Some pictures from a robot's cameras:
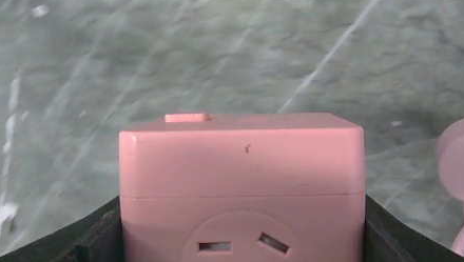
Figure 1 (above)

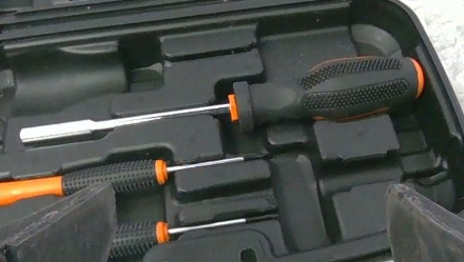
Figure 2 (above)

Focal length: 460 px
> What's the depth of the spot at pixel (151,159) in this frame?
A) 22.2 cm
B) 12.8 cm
A
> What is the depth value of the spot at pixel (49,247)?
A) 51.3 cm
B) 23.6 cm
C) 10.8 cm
C
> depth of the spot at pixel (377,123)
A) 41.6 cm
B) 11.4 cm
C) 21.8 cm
C
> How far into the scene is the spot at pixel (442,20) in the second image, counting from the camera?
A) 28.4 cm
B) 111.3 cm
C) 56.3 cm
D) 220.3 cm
A
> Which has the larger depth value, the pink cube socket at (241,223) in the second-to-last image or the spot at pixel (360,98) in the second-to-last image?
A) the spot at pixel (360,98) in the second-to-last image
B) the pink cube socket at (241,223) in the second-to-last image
A
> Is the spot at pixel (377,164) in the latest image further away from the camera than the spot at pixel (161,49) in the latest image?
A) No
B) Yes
A
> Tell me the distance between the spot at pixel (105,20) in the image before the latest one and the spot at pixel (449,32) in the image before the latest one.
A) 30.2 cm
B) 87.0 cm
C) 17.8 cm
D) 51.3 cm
C
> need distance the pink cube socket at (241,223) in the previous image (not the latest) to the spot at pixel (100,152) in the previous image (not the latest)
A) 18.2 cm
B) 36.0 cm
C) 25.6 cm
A
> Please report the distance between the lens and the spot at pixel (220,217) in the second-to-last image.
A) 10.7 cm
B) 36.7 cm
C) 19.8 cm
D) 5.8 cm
A
